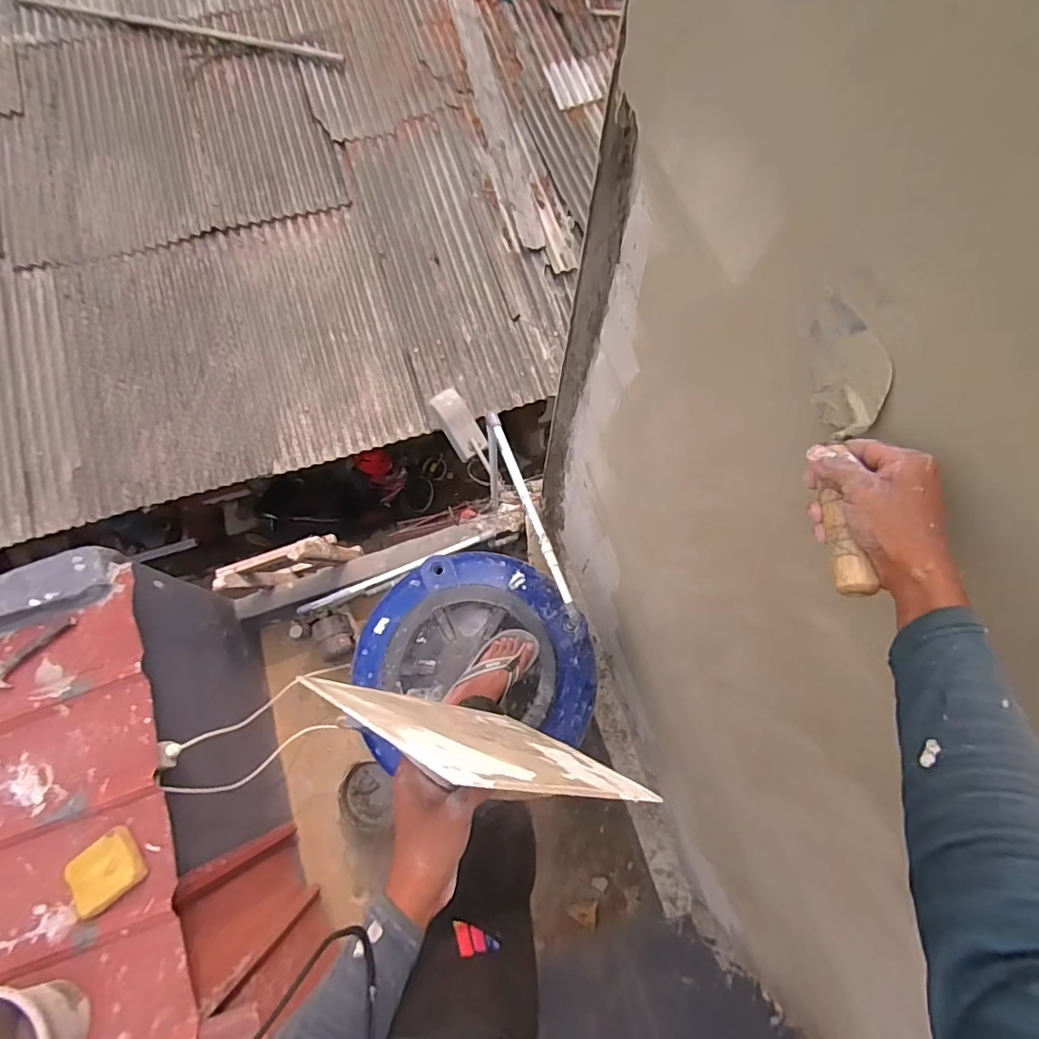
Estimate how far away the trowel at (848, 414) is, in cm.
47.2
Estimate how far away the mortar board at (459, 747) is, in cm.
49.7
